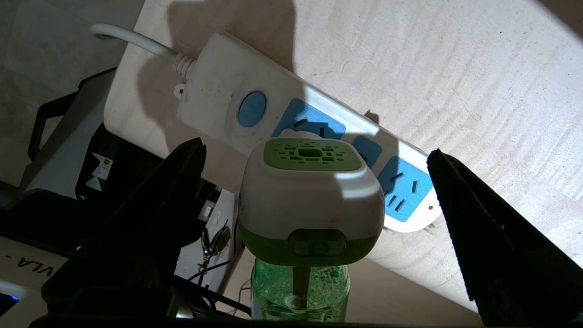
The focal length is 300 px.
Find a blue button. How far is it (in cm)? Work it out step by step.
Position in the image: (252, 109)
Edge pixels: (243, 126), (260, 91)
Size in the image = √((260 − 243)² + (126 − 91)²) = 39 px
Real size ≈ 2.1 cm
Depth = focal length × real size ÷ size in the image = 300 × 2.1 ÷ 39 = 16.2 cm
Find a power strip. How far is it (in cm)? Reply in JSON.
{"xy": [213, 86], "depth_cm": 15.8}
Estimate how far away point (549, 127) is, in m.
0.20
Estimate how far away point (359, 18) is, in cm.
17.6
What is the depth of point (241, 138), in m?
0.17
